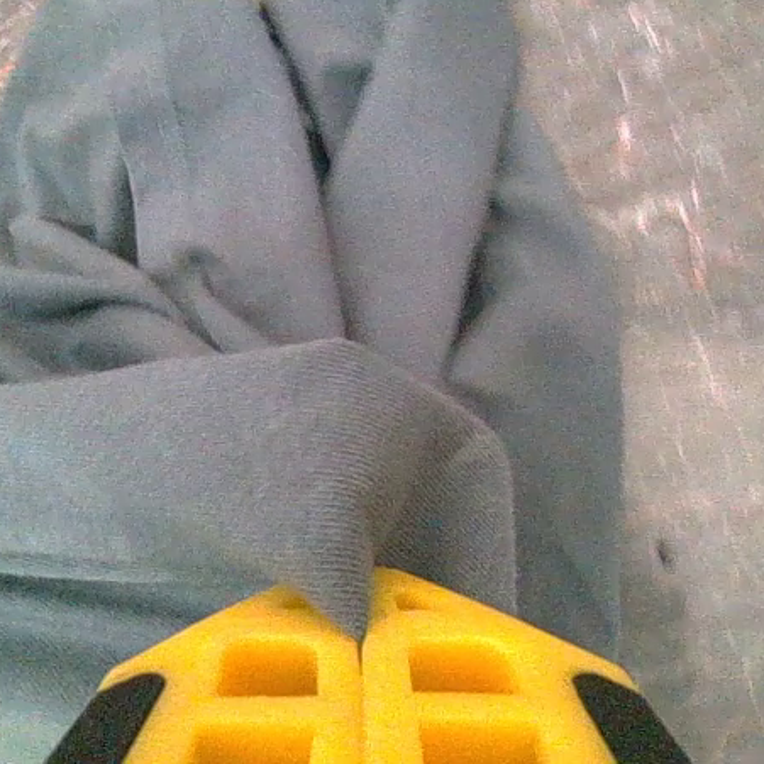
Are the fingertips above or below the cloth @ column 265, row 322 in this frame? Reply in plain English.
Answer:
The fingertips appear below the cloth @ column 265, row 322 in the frame.
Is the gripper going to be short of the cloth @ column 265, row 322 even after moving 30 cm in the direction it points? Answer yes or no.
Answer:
no
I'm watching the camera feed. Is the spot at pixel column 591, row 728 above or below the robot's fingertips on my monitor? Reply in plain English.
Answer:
In the photo, the spot at pixel column 591, row 728 is below the robot's fingertips.
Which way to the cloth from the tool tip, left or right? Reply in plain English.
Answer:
That's left.
